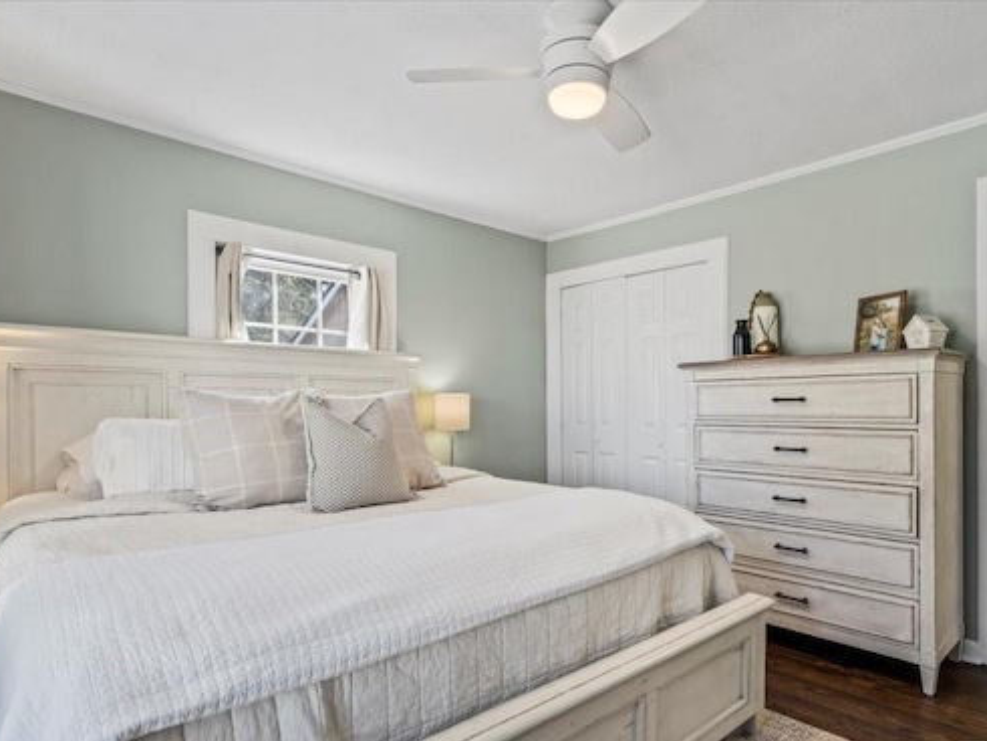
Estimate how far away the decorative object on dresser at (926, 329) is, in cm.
265.8
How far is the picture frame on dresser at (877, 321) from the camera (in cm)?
293.6
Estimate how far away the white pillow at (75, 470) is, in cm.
235.5
